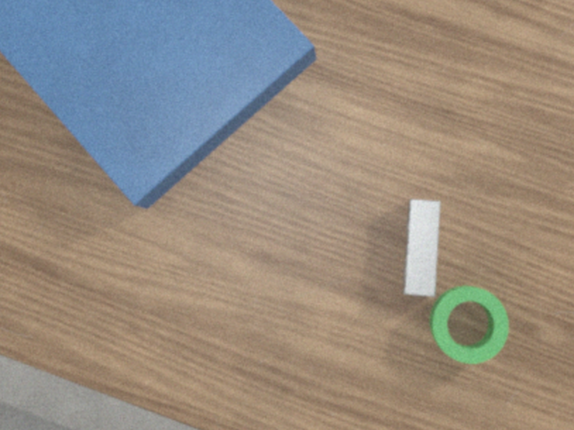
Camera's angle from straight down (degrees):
7 degrees
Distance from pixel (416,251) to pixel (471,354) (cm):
7.8 cm
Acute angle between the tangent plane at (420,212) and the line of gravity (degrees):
90 degrees
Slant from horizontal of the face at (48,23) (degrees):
0 degrees
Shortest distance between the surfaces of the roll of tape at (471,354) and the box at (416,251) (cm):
0.4 cm
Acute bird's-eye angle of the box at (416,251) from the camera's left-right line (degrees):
85 degrees
